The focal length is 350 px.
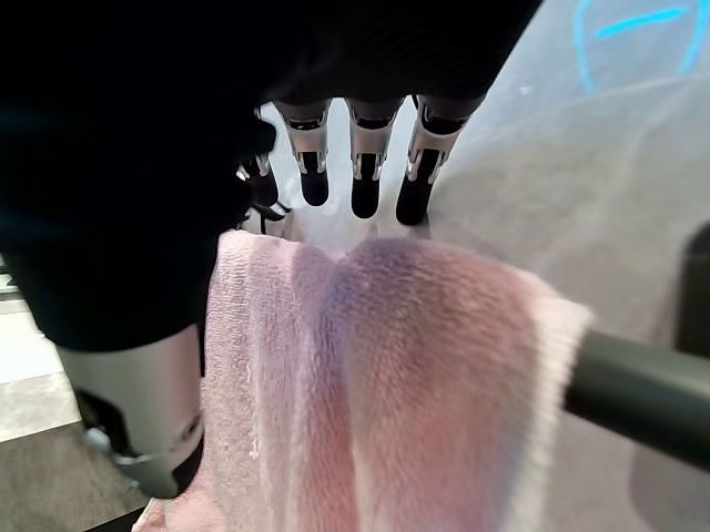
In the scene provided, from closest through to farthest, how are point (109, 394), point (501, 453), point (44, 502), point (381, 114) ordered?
point (109, 394)
point (501, 453)
point (381, 114)
point (44, 502)

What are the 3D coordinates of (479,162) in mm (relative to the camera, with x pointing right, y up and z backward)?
(110, 94, -273)

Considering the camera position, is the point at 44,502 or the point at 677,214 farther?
the point at 44,502

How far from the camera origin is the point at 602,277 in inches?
8.09

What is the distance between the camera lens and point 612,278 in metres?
0.201

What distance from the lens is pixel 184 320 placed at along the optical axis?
0.064m

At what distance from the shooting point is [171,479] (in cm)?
7.9

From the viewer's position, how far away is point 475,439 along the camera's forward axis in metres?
0.100

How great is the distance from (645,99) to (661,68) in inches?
0.66

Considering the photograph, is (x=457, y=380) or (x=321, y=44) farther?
(x=457, y=380)

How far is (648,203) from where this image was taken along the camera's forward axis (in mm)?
191

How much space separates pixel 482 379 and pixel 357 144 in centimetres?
12.3

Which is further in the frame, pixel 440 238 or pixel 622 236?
pixel 440 238

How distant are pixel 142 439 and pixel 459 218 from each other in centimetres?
26.7

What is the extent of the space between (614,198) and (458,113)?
0.465 feet

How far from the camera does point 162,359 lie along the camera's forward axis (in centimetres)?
6.5

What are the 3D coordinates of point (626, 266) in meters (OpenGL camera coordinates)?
(0.162, 0.009, -0.197)

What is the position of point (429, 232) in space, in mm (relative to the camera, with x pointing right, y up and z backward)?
(80, 44, -306)

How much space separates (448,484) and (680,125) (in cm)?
21.9

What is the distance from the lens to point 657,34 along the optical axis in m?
0.189

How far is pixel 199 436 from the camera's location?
0.081m

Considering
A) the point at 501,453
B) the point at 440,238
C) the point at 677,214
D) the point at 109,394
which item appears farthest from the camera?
the point at 440,238
